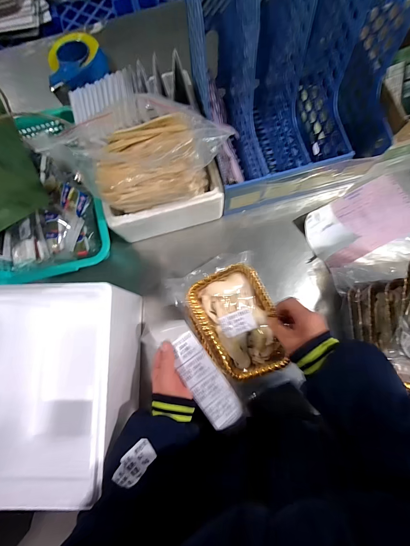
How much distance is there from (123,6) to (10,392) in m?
2.00

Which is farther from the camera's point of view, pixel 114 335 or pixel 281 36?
pixel 281 36

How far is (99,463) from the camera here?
0.34 m

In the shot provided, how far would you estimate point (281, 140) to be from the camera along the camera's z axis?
56.0cm

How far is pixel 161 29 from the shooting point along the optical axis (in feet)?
2.56

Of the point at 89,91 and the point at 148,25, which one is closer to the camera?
the point at 89,91

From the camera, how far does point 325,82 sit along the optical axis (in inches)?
19.14

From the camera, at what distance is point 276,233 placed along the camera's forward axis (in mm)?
567

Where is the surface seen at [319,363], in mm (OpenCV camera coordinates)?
(152, 121, 341)

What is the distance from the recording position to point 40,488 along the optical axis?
45.8 cm

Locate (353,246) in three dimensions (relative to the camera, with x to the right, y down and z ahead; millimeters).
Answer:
(325, -58, 563)

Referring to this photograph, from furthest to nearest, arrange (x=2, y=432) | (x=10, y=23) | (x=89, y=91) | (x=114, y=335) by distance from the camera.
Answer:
(x=10, y=23)
(x=89, y=91)
(x=2, y=432)
(x=114, y=335)

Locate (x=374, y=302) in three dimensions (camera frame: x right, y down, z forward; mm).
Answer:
(323, 56, 488)

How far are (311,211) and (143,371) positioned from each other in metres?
0.50

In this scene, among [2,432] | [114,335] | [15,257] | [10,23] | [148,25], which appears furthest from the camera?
[10,23]

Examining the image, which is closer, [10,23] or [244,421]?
[244,421]

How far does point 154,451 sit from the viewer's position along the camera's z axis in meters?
0.33

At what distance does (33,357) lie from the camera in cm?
51.0

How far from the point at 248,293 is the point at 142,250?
0.35m

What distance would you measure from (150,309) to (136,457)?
0.978 ft

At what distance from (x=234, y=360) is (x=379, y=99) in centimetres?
54.5

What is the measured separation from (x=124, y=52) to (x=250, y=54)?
507 mm

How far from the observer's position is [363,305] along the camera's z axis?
486 mm
